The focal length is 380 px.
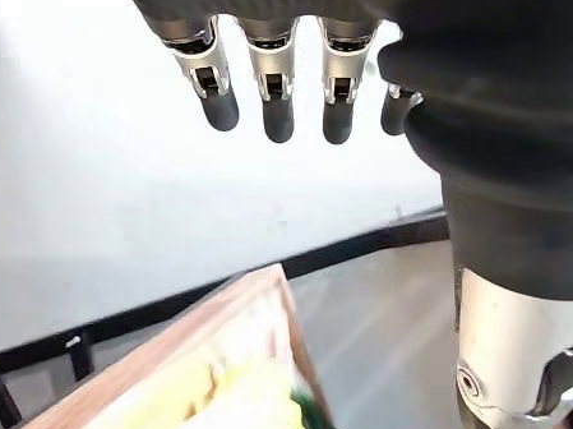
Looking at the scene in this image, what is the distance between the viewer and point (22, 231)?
62.6 cm

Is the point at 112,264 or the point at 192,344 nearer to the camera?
the point at 192,344

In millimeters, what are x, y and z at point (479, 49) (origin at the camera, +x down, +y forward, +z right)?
(-22, 50, 25)

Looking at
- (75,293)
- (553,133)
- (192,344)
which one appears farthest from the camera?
(75,293)

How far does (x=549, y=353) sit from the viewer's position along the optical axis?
69 millimetres

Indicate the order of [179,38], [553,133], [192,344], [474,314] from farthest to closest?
[192,344]
[179,38]
[474,314]
[553,133]

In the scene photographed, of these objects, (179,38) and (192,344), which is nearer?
(179,38)

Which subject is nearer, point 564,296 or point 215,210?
point 564,296

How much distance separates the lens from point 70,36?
2.153 feet

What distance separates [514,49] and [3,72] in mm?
791

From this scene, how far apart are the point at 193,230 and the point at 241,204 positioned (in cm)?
8.5

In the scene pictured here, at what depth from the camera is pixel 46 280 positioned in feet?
2.028

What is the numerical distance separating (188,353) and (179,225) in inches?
14.82

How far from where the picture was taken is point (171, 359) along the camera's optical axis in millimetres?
247

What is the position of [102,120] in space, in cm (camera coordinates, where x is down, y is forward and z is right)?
(-14.6, 64.0, -28.5)

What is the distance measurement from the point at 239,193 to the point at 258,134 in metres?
0.099

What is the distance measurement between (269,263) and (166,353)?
0.356 meters

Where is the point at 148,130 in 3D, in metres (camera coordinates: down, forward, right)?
(-0.131, 0.636, -0.214)

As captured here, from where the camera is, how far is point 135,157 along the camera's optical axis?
63.2cm

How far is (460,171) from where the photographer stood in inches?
2.35

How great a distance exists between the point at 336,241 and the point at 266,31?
18.72 inches

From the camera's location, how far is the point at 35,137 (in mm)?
640

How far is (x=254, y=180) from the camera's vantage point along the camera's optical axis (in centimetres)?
62.0
